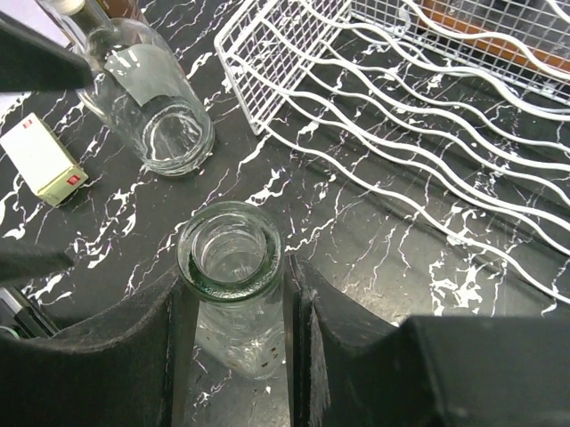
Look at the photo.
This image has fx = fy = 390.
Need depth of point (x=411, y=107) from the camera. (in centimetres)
42.1 cm.

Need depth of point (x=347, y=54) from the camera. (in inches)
18.2 in.

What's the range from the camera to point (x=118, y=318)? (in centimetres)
8.1 cm.

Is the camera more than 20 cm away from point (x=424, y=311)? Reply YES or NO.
YES.

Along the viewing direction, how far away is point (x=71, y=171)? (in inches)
17.0 in.

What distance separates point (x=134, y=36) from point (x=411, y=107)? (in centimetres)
28.3 cm.

